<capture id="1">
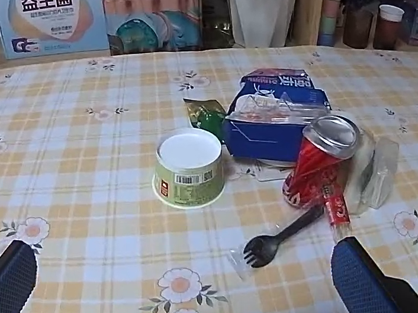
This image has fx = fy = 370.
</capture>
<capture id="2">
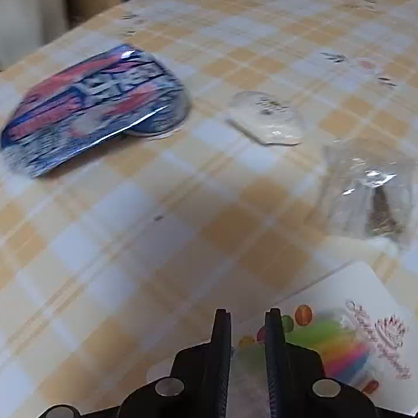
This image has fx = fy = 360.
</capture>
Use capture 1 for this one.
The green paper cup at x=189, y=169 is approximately 7.6 cm in width.
